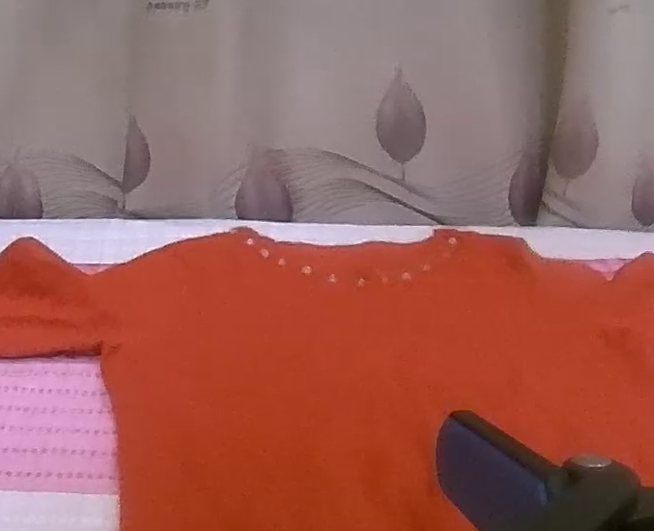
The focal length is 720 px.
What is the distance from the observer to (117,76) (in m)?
0.648

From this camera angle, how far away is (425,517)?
1.127 feet

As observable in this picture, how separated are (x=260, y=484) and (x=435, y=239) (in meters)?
0.378

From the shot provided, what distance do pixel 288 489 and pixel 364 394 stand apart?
0.341 ft

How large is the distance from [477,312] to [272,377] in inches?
7.25

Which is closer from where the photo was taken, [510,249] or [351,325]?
[351,325]

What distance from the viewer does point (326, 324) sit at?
0.531 metres

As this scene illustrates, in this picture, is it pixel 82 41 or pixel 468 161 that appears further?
pixel 468 161

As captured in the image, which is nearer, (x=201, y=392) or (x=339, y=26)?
(x=201, y=392)

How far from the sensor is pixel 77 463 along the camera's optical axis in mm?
375

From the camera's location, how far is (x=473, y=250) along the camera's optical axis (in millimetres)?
666

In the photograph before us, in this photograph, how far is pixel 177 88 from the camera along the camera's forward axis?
65.0cm

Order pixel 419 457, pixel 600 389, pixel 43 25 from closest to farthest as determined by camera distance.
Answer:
pixel 419 457 < pixel 600 389 < pixel 43 25

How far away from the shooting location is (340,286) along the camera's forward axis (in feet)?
1.932

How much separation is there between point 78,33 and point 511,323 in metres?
0.458

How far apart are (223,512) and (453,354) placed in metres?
0.218

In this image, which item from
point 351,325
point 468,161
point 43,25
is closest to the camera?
point 351,325

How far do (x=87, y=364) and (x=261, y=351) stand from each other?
0.117m

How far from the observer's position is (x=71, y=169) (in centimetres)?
68.2

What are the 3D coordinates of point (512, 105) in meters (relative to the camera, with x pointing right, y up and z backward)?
(0.193, 0.160, -0.721)

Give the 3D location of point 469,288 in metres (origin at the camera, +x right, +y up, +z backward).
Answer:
(0.119, -0.019, -0.598)

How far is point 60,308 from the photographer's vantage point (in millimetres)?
505

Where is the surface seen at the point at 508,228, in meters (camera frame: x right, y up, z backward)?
(0.191, 0.037, -0.749)
